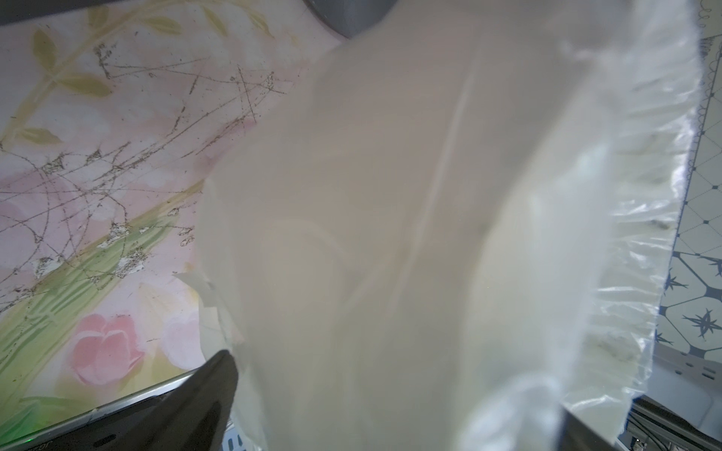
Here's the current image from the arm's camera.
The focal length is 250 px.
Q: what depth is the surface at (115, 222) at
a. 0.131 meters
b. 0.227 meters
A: b
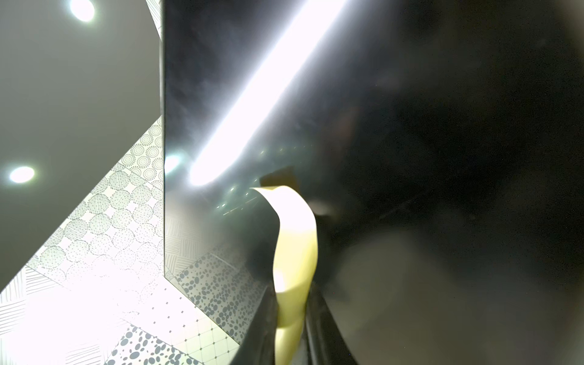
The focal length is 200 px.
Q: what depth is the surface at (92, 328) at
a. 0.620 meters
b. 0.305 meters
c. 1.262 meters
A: a
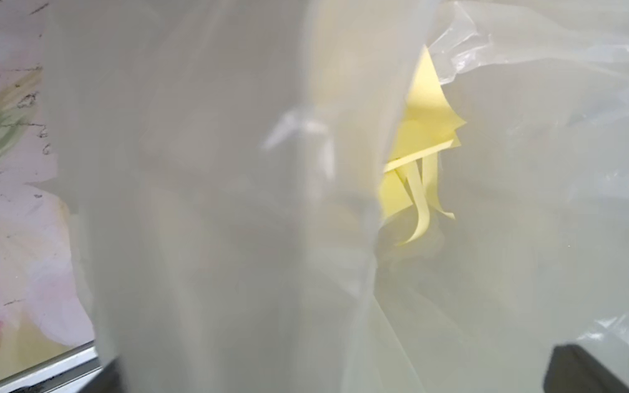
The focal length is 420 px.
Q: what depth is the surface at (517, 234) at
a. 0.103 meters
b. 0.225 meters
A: b
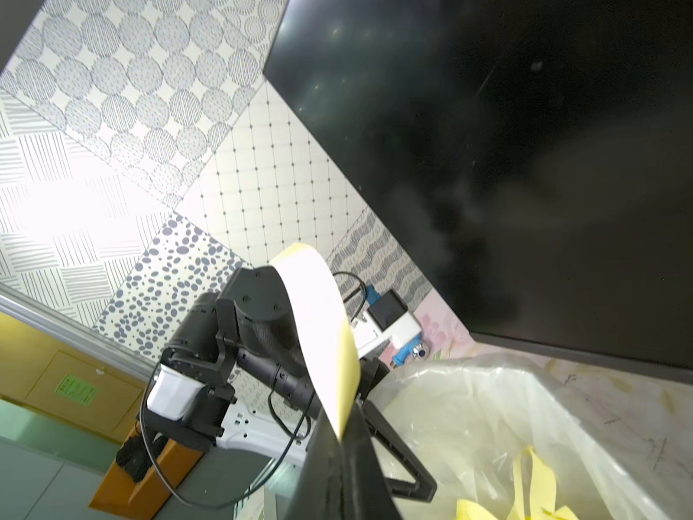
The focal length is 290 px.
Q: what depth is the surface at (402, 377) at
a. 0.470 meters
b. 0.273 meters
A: b
